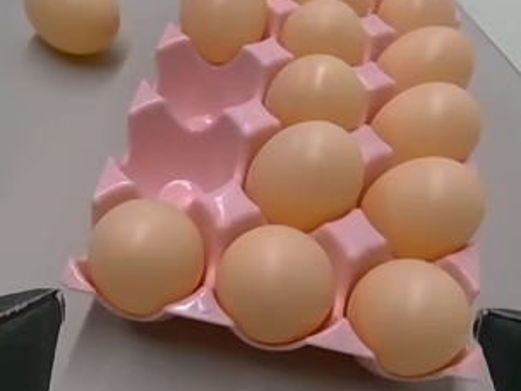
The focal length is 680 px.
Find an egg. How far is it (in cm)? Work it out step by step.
Position in the image: (71, 4)
Endpoints: (24, 7), (119, 7)
Span in the image = 119 - 24 = 95 px
Physical span: about 4.2 cm
Distance from the camera = focal length * physical span / span in the image = 680 * 4.2 / 95 = 30.1 cm
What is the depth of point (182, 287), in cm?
20.8
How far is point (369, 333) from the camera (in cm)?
20.8
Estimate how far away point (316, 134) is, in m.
0.24
